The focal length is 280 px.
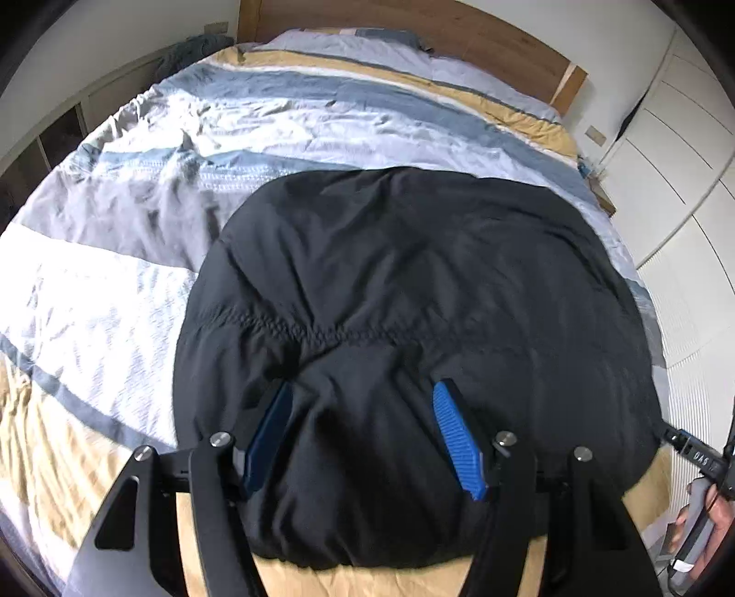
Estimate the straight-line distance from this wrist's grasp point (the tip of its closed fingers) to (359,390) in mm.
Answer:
7

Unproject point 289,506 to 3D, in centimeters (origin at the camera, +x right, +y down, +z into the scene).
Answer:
(-3.5, 9.2, 10.6)

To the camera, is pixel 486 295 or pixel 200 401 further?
pixel 486 295

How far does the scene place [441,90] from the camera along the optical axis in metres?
0.834

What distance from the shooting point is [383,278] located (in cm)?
17.4

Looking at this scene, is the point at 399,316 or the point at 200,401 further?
the point at 399,316

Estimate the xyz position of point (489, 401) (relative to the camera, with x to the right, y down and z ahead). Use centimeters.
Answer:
(6.8, 5.1, 13.8)

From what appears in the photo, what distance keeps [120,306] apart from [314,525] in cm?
29.8

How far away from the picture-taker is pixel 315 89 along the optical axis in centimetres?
61.6

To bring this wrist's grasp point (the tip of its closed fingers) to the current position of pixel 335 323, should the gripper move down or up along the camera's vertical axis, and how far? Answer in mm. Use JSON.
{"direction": "up", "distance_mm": 27}

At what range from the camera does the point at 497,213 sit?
220 millimetres

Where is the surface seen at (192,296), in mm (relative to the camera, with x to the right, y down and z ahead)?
(-126, -9, 181)

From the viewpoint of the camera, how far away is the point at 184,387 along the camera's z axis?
0.132 m

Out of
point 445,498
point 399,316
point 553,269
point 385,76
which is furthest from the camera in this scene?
point 385,76

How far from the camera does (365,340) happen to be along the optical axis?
15.5 centimetres

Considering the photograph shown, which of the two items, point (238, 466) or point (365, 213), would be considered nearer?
point (238, 466)

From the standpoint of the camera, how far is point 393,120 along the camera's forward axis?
1.882 feet

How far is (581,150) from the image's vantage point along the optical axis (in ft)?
3.873

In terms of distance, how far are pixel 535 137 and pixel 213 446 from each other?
1.363 meters

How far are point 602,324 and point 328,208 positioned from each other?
246 millimetres

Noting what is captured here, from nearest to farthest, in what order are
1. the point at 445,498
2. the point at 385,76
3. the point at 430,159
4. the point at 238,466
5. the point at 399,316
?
the point at 238,466, the point at 445,498, the point at 399,316, the point at 430,159, the point at 385,76

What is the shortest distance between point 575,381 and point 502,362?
0.199 feet

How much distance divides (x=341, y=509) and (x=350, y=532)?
0.047ft

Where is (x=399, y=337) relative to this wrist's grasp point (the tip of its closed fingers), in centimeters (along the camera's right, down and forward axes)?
(2.0, -1.9, 2.6)

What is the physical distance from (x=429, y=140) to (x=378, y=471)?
2.144ft

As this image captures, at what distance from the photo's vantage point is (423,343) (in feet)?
0.513

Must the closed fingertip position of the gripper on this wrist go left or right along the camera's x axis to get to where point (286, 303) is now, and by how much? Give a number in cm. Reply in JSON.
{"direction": "left", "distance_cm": 4.7}
